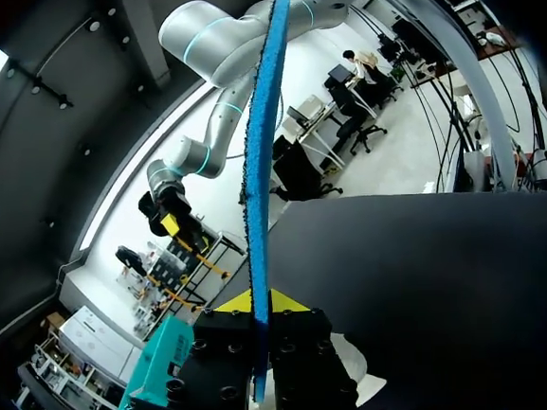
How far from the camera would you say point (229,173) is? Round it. Approximately 3.06 meters
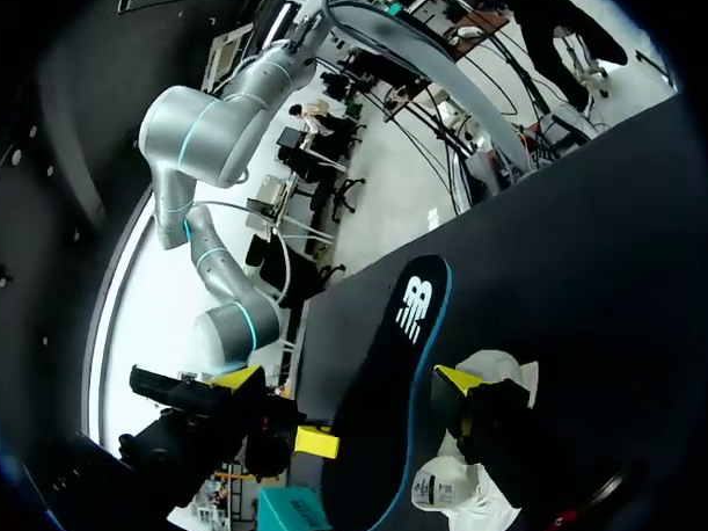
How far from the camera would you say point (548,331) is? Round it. Approximately 0.23 meters
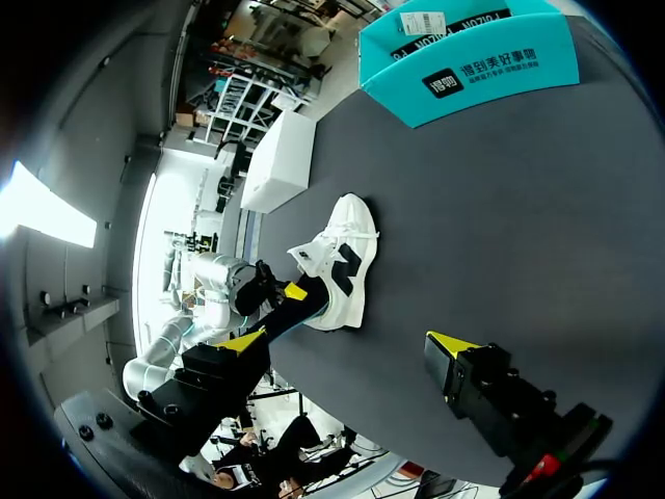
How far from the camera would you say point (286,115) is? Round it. Approximately 0.65 meters
